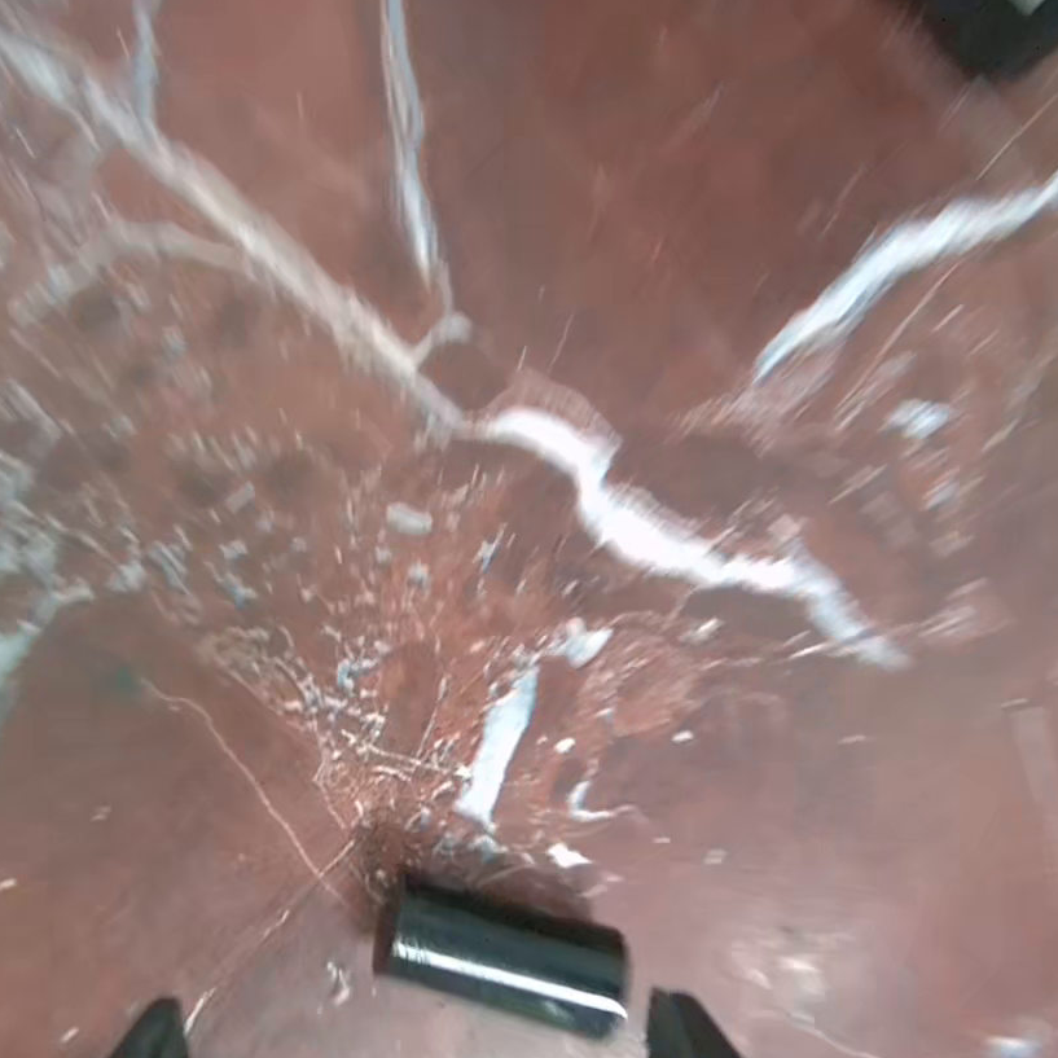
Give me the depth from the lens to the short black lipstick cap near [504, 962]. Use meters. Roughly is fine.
Depth: 0.17 m.
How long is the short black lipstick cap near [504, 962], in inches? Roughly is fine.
around 2 in
